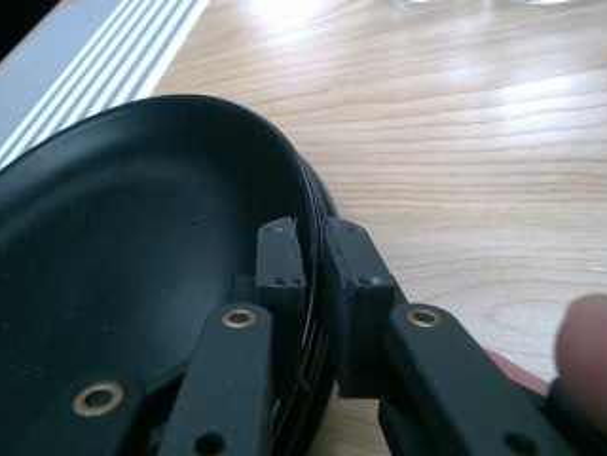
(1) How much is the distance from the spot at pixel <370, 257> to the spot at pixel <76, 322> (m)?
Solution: roughly 0.145 m
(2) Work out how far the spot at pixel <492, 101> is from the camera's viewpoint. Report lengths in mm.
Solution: Estimated at 189 mm.
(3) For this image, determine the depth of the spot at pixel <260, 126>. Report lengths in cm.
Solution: Roughly 16.6 cm from the viewpoint.
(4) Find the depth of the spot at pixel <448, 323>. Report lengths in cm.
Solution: It's roughly 7.1 cm from the lens.
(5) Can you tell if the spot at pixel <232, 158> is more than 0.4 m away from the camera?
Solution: No
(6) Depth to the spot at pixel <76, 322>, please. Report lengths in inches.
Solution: The spot at pixel <76, 322> sits about 6.8 in away.
